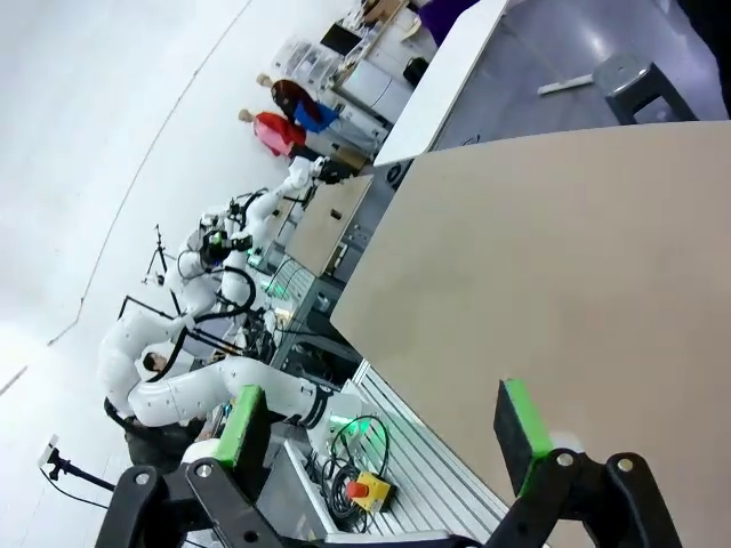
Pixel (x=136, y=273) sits 435.6 centimetres from the camera.
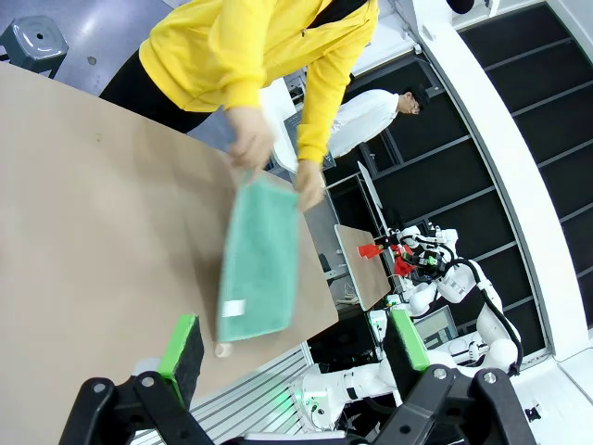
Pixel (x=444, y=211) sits 386.2 centimetres from the camera.
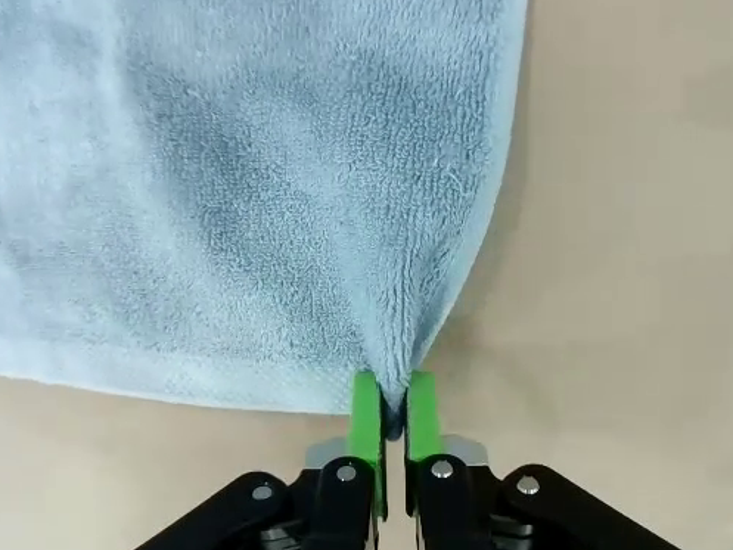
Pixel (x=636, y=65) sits 13.8 centimetres from the camera.
